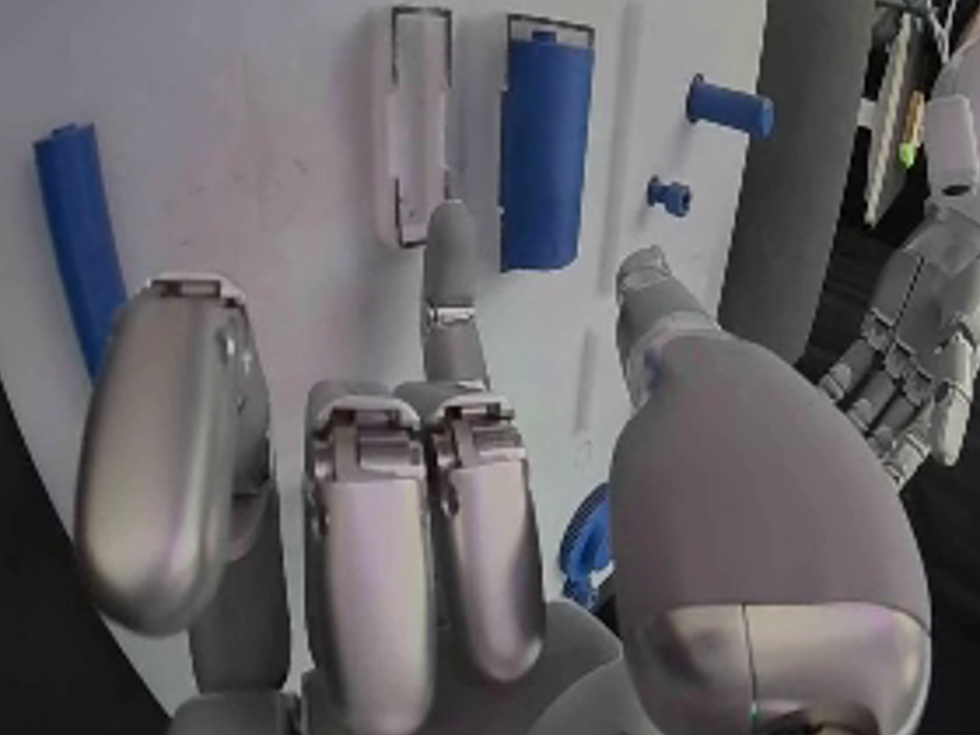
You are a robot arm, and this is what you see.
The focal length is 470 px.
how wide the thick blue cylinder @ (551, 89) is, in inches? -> 1.0 inches.
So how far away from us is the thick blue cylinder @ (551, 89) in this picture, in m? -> 0.132 meters.
